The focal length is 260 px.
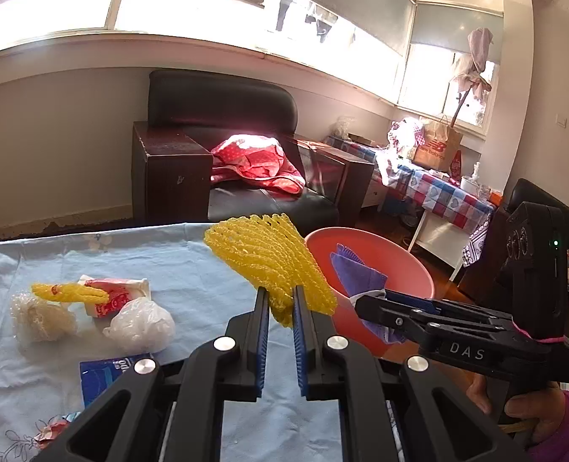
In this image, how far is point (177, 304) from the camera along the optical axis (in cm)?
28.8

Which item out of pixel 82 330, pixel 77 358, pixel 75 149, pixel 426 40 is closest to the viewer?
pixel 77 358

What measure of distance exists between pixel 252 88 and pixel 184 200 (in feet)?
2.78

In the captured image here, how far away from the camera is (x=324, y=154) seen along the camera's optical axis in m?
1.06

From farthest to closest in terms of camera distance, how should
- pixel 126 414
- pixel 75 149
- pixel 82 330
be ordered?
pixel 75 149 → pixel 82 330 → pixel 126 414

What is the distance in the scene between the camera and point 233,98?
112.3 centimetres

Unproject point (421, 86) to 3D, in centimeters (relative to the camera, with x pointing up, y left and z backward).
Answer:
(137.3, -130.9, -194.1)

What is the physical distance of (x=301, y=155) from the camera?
3.893 feet

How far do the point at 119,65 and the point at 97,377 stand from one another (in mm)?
1244

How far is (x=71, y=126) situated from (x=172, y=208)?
0.82 metres

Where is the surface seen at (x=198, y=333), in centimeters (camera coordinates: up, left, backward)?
(-11.3, 9.5, -26.0)

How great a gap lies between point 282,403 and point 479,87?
2112 mm

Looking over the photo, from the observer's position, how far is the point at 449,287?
1307 millimetres

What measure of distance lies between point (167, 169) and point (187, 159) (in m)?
0.06

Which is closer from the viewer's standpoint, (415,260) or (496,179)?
(415,260)

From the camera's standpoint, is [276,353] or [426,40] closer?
[276,353]

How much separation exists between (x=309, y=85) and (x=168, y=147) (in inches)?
48.24

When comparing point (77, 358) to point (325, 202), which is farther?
point (325, 202)

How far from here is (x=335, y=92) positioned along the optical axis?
1.68m

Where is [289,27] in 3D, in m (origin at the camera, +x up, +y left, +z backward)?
(1.298, -0.040, -1.287)

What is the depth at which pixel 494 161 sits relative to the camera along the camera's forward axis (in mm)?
1389

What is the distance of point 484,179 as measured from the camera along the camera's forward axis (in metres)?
1.47

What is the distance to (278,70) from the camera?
131.8 centimetres
